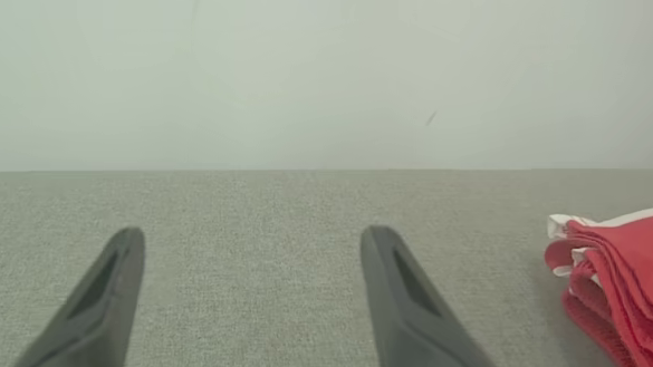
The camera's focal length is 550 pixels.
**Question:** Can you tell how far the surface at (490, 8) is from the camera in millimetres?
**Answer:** 632mm

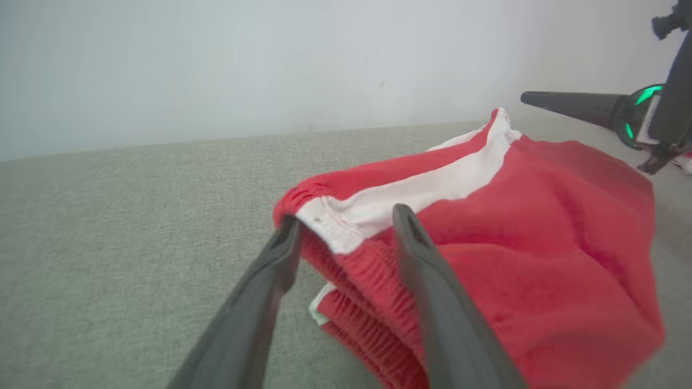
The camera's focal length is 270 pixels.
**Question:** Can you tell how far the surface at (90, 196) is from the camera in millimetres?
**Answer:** 178mm

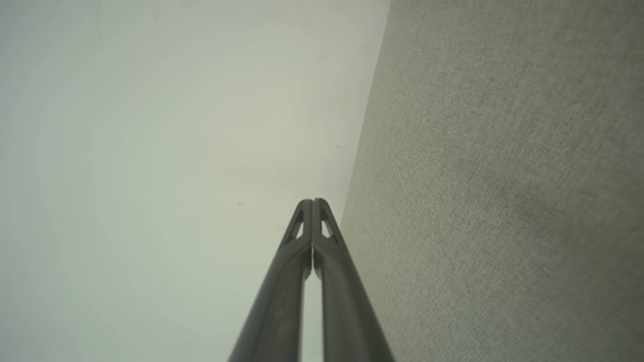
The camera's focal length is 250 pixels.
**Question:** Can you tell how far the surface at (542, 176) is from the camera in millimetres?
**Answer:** 126mm

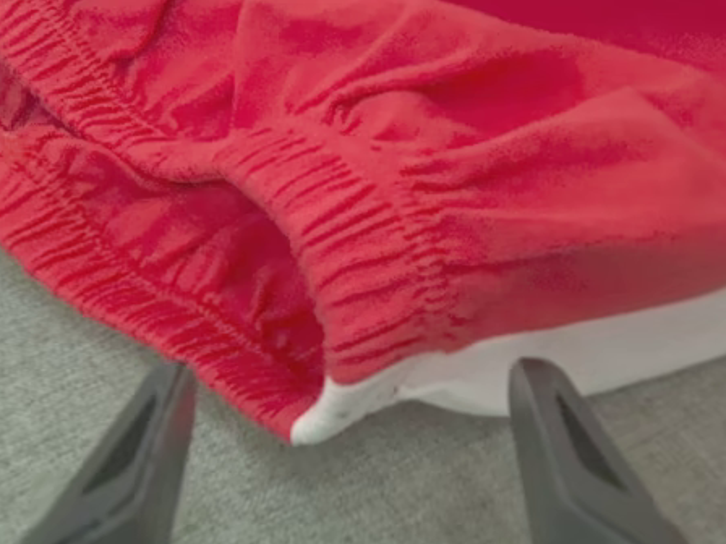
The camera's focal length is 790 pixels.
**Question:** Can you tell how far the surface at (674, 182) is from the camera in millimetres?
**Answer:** 126mm

